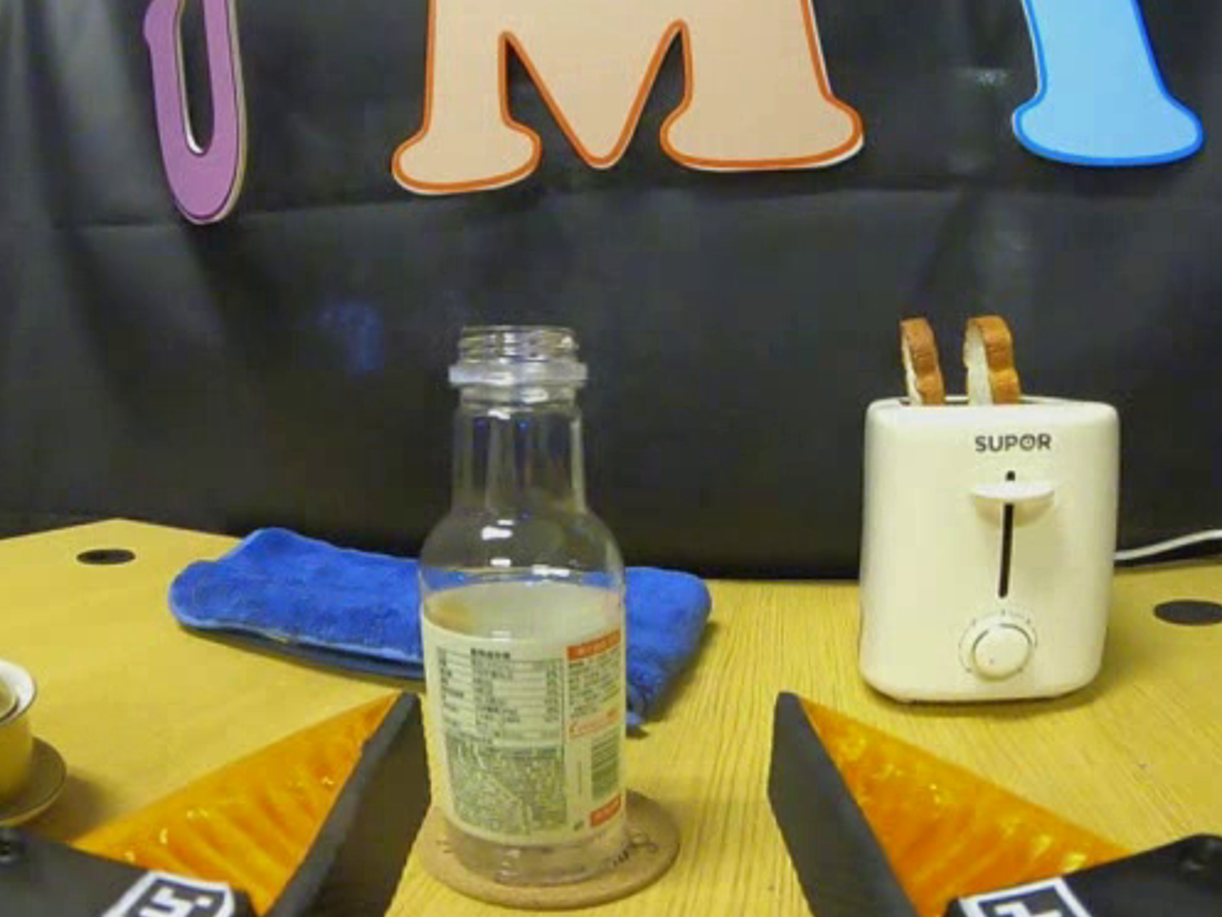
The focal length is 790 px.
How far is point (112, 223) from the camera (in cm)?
77.4
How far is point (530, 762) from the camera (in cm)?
20.5
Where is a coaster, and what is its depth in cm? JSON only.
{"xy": [550, 868], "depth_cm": 21.0}
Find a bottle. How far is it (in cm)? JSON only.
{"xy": [526, 649], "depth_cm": 20.4}
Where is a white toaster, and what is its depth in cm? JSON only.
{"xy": [994, 550], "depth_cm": 32.7}
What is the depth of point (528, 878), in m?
0.209
